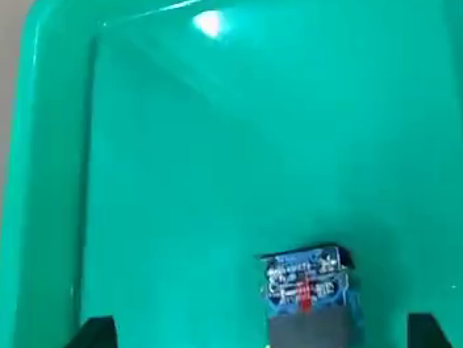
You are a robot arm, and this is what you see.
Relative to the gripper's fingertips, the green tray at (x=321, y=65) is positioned 2cm to the right, 8cm up and 11cm forward.
